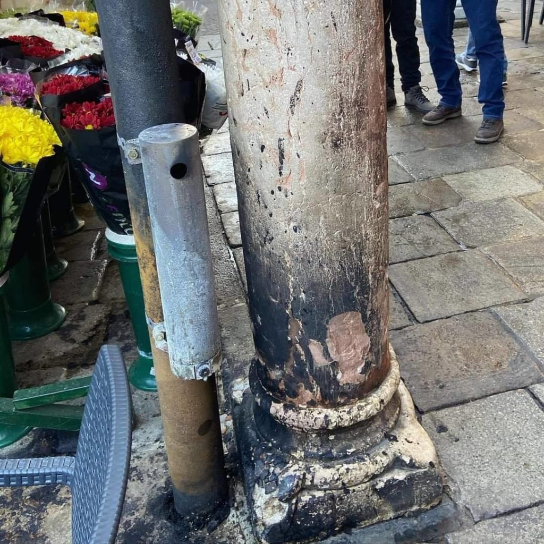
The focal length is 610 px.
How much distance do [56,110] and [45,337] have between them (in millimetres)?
1249

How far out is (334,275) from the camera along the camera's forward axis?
1546 millimetres

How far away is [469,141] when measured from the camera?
437 cm

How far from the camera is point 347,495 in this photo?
1.72 meters

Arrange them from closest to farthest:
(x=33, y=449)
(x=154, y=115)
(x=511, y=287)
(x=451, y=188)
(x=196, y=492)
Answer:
(x=154, y=115)
(x=196, y=492)
(x=33, y=449)
(x=511, y=287)
(x=451, y=188)

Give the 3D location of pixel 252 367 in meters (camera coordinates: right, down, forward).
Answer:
(-0.06, 0.31, 1.97)

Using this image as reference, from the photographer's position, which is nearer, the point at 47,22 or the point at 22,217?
the point at 22,217

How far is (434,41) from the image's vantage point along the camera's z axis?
14.3 feet

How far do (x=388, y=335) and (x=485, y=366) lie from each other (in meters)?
0.75

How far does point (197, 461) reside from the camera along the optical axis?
69.1 inches

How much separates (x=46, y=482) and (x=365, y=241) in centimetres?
91

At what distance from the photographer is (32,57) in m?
2.70

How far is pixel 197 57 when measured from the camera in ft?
7.94

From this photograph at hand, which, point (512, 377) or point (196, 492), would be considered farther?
point (512, 377)

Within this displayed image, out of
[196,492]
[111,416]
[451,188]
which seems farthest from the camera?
[451,188]

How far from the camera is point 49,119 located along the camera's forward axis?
2027 millimetres

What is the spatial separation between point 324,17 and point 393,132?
3518mm

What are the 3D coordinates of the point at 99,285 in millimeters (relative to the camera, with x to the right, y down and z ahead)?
(-919, 69, 3256)

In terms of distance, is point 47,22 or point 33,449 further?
point 47,22

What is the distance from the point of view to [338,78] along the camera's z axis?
133 centimetres

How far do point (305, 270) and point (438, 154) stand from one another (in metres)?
2.99

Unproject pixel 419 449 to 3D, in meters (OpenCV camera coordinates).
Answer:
(0.43, 0.52, 1.79)

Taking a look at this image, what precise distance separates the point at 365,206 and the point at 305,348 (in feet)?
1.36
